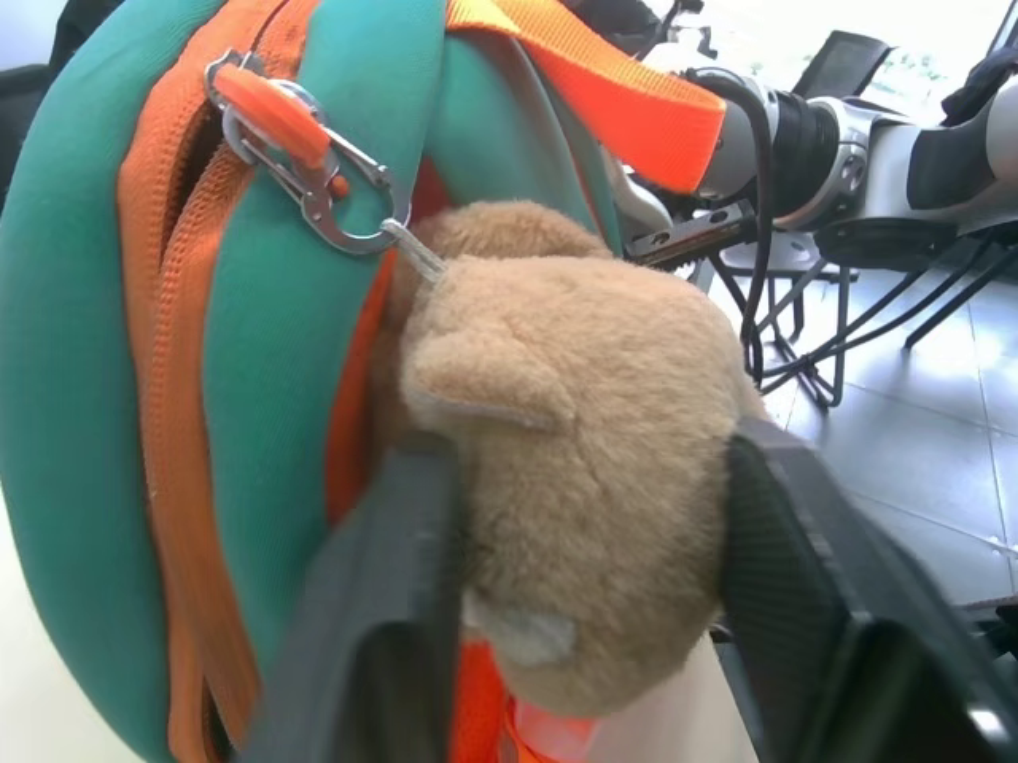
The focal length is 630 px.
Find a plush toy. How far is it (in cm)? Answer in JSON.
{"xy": [584, 382], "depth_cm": 8.3}
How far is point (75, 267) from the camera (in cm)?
9.0
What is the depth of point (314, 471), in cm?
9.3
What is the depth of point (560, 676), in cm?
8.4
